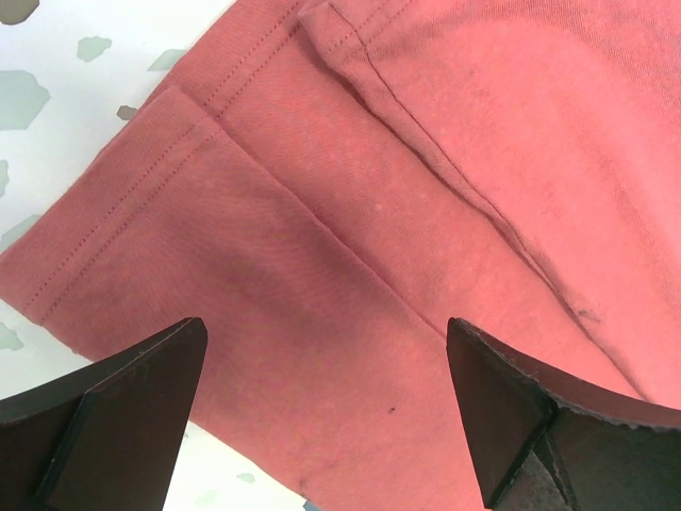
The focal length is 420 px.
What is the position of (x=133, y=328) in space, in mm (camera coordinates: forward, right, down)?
(162, -84, 27)

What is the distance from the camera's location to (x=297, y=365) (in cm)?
17.9

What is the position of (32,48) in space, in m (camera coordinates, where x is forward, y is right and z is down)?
(0.136, -0.105, -0.070)

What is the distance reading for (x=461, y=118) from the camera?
169 mm

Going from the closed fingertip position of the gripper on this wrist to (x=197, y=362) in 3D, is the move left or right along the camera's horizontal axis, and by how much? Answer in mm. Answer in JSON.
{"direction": "left", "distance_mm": 42}

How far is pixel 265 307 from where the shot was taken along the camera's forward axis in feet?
0.560

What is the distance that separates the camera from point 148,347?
11.0cm

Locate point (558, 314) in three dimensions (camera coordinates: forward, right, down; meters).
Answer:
(0.200, 0.102, 0.027)

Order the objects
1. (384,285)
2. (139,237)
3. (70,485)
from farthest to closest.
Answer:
(384,285)
(139,237)
(70,485)

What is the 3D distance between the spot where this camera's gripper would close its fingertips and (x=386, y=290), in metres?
0.041

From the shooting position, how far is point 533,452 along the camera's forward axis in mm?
82

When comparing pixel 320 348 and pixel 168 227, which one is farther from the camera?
pixel 320 348

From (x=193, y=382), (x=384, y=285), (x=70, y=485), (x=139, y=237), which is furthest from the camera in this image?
(x=384, y=285)

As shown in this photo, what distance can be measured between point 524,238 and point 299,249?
101 millimetres

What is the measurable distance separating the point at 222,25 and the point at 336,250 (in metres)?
0.092

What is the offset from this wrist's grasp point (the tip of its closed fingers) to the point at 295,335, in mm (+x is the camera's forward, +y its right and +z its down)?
(28, -14, 8)

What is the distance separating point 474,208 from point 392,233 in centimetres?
3.8

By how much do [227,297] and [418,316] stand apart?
3.26 inches

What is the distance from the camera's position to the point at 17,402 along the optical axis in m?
0.076

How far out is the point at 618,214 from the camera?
0.637ft

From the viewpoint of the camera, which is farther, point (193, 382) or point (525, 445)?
point (193, 382)

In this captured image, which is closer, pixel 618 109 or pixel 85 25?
pixel 85 25

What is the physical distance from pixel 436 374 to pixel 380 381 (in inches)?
1.07

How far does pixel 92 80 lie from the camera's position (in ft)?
0.465

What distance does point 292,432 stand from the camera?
18.6cm

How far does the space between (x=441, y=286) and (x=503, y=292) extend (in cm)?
3.2

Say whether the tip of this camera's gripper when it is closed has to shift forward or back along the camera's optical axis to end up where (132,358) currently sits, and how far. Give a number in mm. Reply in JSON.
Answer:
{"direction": "back", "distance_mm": 45}
